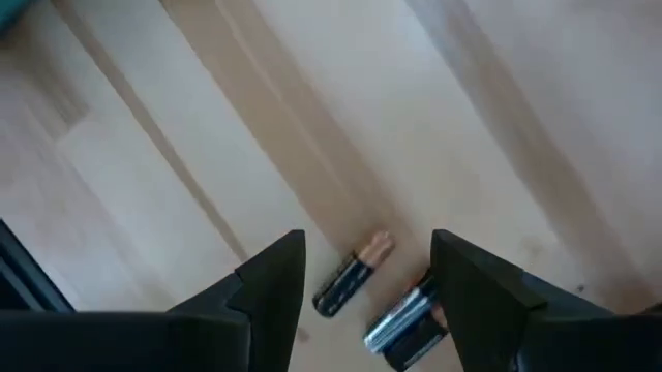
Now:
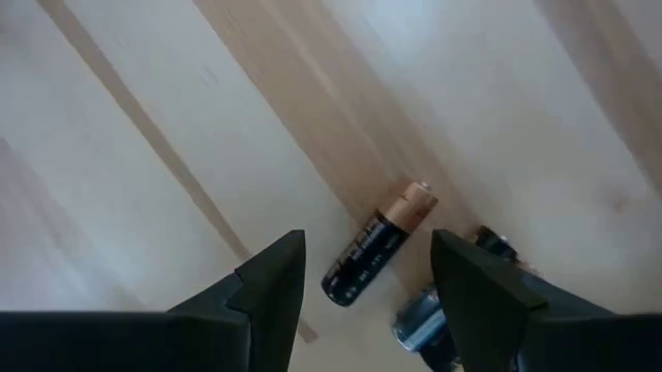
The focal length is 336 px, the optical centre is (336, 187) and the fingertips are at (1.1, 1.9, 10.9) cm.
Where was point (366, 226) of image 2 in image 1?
[345, 261]
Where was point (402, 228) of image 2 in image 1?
[370, 265]
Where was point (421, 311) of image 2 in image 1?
[382, 324]
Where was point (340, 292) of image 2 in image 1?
[325, 308]
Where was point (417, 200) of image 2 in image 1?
[380, 245]
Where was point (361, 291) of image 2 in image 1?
[340, 308]
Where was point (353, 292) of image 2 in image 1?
[334, 309]
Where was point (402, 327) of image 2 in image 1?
[370, 334]
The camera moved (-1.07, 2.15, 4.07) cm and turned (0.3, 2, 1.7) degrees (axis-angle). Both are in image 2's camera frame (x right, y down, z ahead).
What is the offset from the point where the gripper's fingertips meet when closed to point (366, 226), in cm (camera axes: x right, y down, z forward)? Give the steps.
Same point in image 1: (345, 261)
Lens distortion: small
Corrected for the turn = (345, 261) rotated by (-0.3, -2, -1.7) degrees = (335, 263)
Disparity in y = 263 − 226 = 37 px
Pixels from centre = 263 − 187 = 76 px
Depth = (focal length × move down − pixels from centre × move ahead) / disparity = (336 × 2.15 − 76 × 4.07) / 37 = (722.4 − 309.32) / 37 = 413.08 / 37 = 11.2 cm
Right of the camera = (x − centre x) × depth / focal length = (366 − 336) × 11.2 / 336 = 1.0 cm
Down from the camera = (y − centre y) × depth / focal length = (226 − 187) × 11.2 / 336 = 1.3 cm
From the fingertips = (right, down, depth) − fingertips = (1.0, 1.3, 11.2) − (1.1, 1.9, 10.9) = (-0.1, -0.6, 0.3) cm
Would closing now pinch that exact spot? yes
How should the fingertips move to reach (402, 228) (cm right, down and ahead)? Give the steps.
Same point in image 1: (370, 265)
Lens distortion: small
Corrected for the turn = (370, 265) rotated by (-0.3, -2, -1.7) degrees = (361, 266)
Disparity in x = 361 − 402 = -41 px
Pixels from centre = 361 − 336 = 25 px
Depth = (focal length × move right − pixels from centre × move ahead) / disparity = (336 × (-1.07) − 25 × 4.07) / (-41) = (-359.52 − 101.75) / (-41) = -461.27 / (-41) = 11.3 cm
Right of the camera = (x − centre x) × depth / focal length = (402 − 336) × 11.3 / 336 = 2.2 cm
Down from the camera = (y − centre y) × depth / focal length = (228 − 187) × 11.3 / 336 = 1.4 cm
From the fingertips = (right, down, depth) − fingertips = (2.2, 1.4, 11.3) − (1.1, 1.9, 10.9) = (1.1, -0.5, 0.4) cm
Would closing now pinch that exact spot? maybe
